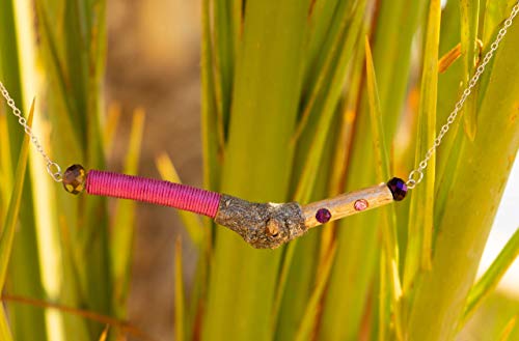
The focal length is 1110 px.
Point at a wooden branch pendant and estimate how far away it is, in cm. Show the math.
Location: (235, 208)
Endpoints: (63, 183), (400, 199)
Apparent size = sqrt((400 - 63)^2 + (199 - 183)^2) = 337 px
True size ≈ 8.1 cm
Depth = focal length * true size / apparent size = 1110 * 8.1 / 337 = 26.7 cm
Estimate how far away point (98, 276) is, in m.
0.33
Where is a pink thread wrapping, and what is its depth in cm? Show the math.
Location: (153, 192)
Endpoints: (86, 179), (218, 204)
Apparent size = sqrt((218 - 86)^2 + (204 - 179)^2) = 134 px
True size ≈ 3.2 cm
Depth = focal length * true size / apparent size = 1110 * 3.2 / 134 = 26.5 cm
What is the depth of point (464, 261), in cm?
26.2
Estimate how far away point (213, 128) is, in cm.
28.8
